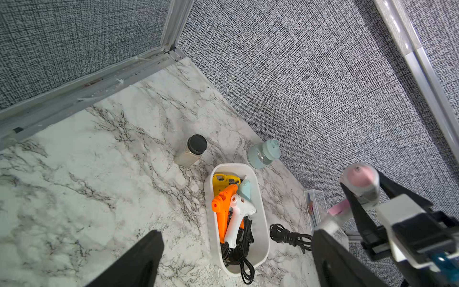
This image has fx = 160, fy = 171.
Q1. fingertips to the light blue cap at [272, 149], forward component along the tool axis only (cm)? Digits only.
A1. 40.0

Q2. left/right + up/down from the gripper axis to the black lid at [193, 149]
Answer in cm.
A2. left: 9.0, down: 7.7

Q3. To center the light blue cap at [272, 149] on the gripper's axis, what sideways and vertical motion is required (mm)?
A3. right: 125, down: 157

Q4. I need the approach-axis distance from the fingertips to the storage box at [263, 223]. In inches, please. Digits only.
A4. 10.0

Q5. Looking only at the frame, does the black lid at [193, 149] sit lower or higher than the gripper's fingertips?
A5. Higher

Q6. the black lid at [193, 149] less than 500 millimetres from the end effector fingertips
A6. Yes

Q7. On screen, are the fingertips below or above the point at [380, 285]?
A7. Above

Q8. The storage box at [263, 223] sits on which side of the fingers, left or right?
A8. right

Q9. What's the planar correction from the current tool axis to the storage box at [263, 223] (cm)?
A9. right: 8.3, down: 30.5

